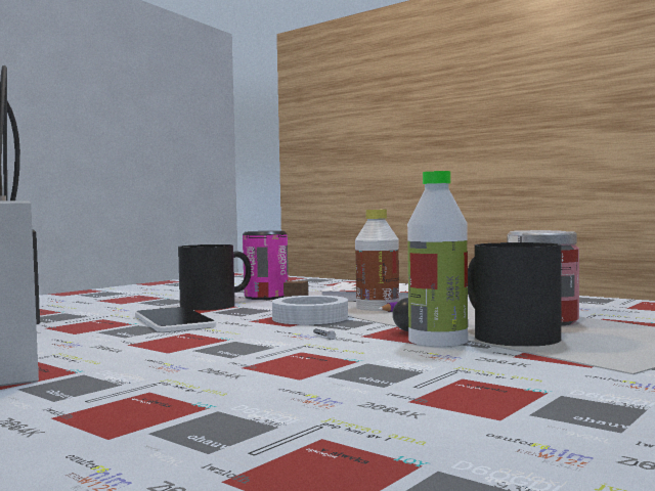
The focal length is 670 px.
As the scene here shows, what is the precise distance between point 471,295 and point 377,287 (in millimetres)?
180

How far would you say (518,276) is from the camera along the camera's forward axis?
0.683 meters

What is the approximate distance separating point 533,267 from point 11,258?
1.619ft

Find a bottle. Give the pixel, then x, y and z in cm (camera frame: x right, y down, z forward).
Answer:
(437, 266), at (11.4, 2.2, 69.1)

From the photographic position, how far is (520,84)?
1279 millimetres

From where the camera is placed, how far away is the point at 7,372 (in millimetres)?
571

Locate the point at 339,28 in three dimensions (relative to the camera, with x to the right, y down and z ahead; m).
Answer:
(0.027, -0.507, 1.552)

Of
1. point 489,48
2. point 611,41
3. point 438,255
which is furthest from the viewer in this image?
point 489,48

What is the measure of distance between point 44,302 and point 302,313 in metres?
0.517

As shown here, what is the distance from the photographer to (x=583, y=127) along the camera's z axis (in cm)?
120.7

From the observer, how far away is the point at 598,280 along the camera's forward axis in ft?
3.956

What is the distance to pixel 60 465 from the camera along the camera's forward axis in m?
0.388

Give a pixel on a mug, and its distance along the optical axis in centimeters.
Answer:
[209, 276], 98.2 centimeters

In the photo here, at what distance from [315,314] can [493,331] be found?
236 millimetres

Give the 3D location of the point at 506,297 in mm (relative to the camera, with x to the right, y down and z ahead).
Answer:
(185, 53, 688)

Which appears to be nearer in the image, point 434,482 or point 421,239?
point 434,482

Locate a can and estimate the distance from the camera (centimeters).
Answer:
[266,263], 107.1 centimeters

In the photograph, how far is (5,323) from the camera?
569mm

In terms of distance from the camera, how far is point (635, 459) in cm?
38.1

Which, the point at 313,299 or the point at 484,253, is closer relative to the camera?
the point at 484,253
